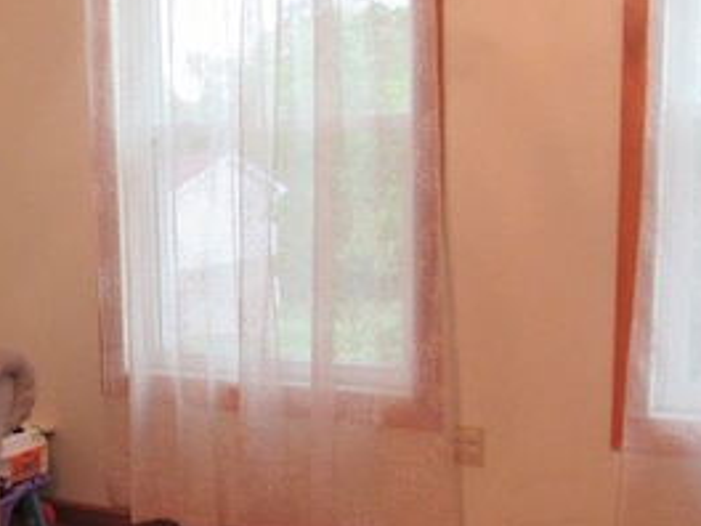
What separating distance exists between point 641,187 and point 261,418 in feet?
4.02

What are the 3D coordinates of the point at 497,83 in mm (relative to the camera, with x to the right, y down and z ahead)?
(374, -466, 3205)

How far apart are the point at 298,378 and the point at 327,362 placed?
0.48ft

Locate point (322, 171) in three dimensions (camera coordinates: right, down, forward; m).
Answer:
(-0.08, -0.25, 3.29)

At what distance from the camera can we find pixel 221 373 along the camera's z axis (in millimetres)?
3533

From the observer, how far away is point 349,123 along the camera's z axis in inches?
130

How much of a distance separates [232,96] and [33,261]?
3.27 feet

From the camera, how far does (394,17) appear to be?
10.6 feet

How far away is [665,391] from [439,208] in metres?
0.74

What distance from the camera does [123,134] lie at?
357 centimetres

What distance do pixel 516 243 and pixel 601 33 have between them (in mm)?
561

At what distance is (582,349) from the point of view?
3.18 meters

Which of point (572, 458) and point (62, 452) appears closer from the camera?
point (572, 458)

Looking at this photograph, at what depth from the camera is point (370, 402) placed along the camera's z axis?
3.35 m

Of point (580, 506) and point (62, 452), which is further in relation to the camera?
point (62, 452)

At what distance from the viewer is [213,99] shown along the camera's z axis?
3454 mm

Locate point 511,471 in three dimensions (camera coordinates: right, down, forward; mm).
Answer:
(432, 573, 3281)

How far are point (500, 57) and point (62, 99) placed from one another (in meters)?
1.45

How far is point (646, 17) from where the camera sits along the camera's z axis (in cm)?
301

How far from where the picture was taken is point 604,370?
10.4 feet
